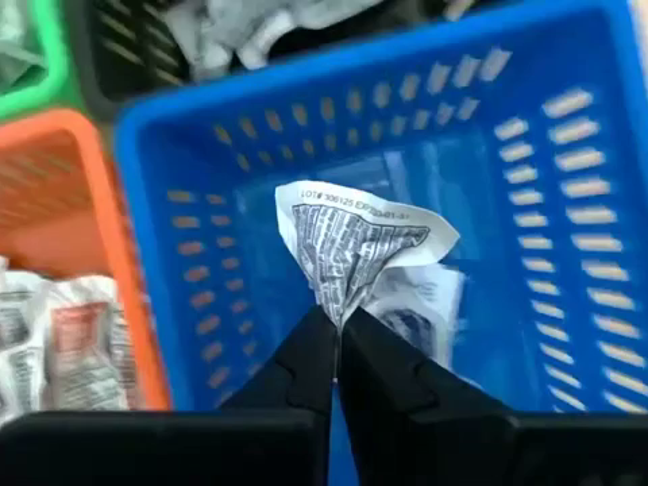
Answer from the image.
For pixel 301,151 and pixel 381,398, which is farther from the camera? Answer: Pixel 301,151.
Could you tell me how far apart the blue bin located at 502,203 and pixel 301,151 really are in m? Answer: 0.067 m.
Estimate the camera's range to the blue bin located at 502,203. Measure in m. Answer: 0.147 m.
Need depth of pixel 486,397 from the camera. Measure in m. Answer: 0.064 m.
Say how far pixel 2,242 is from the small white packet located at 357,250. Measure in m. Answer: 0.130 m.
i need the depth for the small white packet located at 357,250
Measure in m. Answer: 0.106 m.
